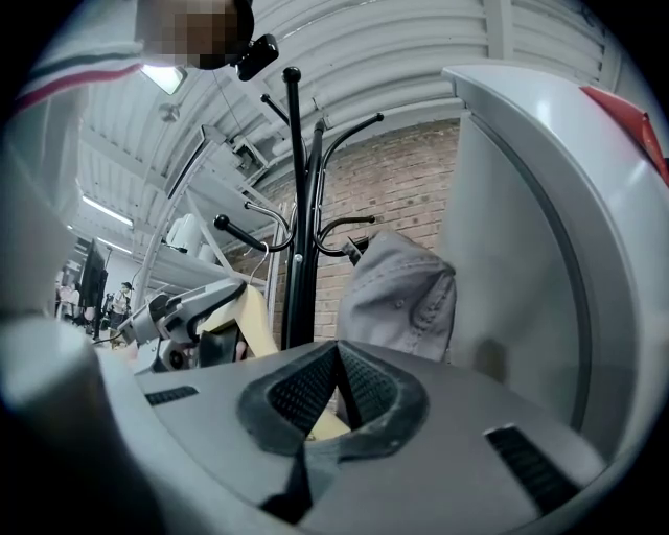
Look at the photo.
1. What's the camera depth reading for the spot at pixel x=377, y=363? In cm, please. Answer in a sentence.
The distance between the camera and the spot at pixel x=377, y=363 comes out to 7.5 cm.
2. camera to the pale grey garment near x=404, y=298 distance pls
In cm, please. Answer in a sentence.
The pale grey garment near x=404, y=298 lies at roughly 12.9 cm from the camera.
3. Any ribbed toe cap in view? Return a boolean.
false
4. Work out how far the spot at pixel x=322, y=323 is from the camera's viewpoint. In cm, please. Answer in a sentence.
The distance between the camera and the spot at pixel x=322, y=323 comes out to 75.4 cm.
